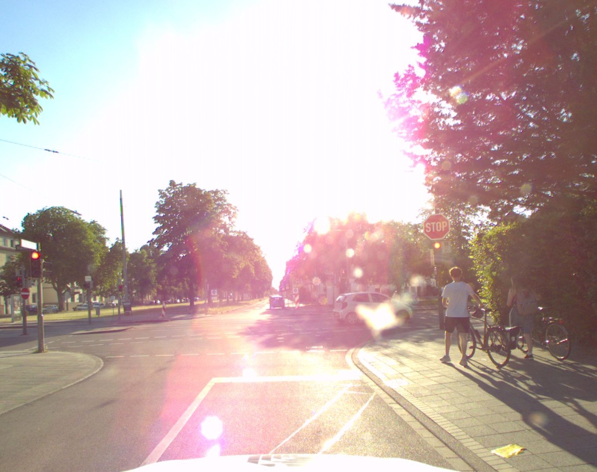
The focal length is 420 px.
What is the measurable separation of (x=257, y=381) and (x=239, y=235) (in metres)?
45.0

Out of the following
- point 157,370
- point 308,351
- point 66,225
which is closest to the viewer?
point 157,370

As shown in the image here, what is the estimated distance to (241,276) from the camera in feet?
239

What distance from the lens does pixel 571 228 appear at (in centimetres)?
863

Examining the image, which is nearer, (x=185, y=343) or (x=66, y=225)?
(x=185, y=343)

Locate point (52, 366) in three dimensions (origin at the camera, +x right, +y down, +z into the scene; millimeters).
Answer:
(-5606, 2899, 8929)

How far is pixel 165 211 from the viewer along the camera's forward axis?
4456 cm

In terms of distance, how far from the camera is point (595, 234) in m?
8.06

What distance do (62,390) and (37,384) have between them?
0.92 metres

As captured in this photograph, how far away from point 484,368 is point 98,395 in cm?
662

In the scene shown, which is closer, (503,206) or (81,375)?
(81,375)

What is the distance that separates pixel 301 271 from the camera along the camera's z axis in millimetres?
54083

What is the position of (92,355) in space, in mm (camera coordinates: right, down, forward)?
(-5825, 3290, 11156)

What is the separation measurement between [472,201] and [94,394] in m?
12.9

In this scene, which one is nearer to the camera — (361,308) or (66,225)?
(361,308)

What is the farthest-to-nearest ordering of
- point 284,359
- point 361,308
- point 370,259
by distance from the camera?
point 370,259
point 361,308
point 284,359

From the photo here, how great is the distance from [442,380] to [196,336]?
1101cm

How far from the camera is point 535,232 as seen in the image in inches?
386

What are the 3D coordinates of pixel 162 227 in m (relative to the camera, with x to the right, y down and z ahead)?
(-13.88, -0.74, 42.23)

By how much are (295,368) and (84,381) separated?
4.12 m

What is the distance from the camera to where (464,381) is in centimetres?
660

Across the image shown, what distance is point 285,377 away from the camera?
7.71 meters

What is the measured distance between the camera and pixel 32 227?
59689mm
